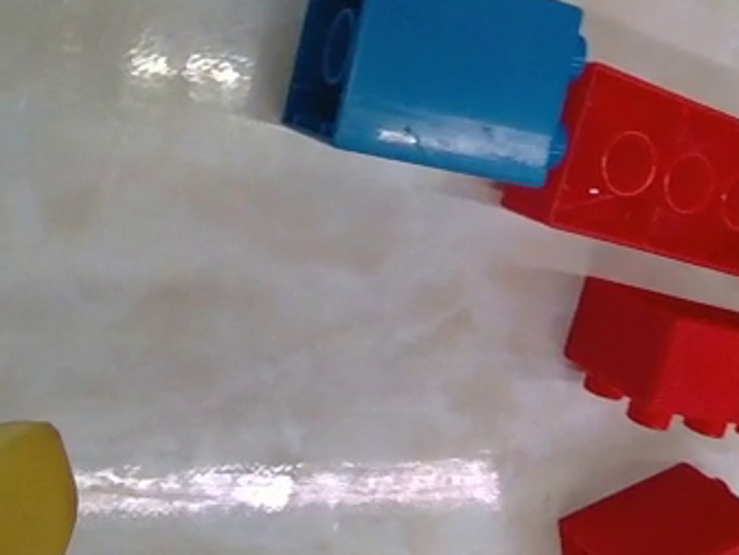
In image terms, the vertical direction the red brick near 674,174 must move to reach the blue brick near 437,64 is up.
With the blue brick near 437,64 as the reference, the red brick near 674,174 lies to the right in the picture.
